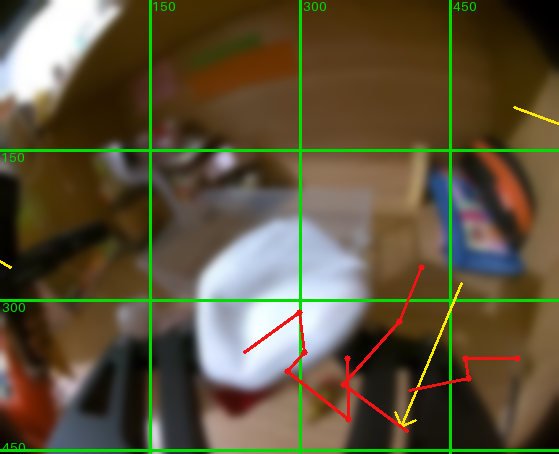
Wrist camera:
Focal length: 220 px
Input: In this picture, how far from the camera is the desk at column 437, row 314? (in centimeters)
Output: approx. 17.0 cm
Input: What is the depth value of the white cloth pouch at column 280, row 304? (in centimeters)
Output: approx. 7.6 cm
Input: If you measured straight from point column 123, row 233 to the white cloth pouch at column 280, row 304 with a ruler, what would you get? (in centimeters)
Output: approx. 52.9 cm
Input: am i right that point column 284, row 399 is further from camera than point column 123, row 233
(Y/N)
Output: N
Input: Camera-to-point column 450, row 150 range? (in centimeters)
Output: approx. 24.6 cm
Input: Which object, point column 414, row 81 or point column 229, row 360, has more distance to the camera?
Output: point column 414, row 81
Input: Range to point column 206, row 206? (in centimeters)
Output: approx. 34.2 cm
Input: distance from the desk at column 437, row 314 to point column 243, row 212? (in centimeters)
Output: approx. 29.5 cm
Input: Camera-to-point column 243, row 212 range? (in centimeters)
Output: approx. 32.5 cm
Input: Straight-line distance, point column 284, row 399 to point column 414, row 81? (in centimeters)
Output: approx. 42.1 cm
